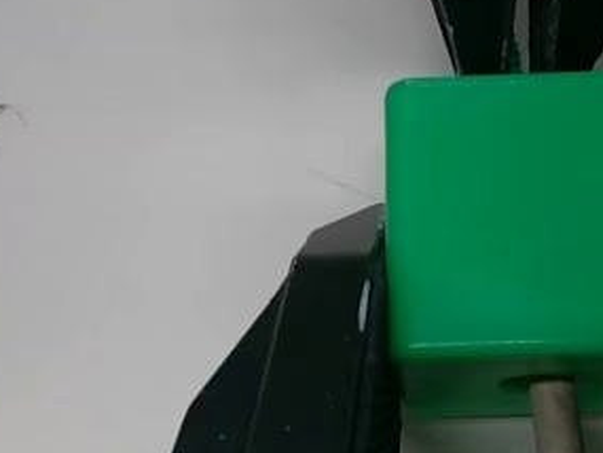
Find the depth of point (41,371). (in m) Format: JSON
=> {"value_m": 0.106}
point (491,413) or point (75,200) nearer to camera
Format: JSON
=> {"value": "point (491,413)"}
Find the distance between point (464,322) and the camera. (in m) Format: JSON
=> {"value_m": 0.072}
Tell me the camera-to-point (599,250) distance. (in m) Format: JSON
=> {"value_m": 0.071}
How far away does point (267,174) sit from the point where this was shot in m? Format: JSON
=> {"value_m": 0.109}
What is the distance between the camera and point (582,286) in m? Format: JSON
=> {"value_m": 0.070}
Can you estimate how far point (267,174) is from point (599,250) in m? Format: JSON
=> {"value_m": 0.049}
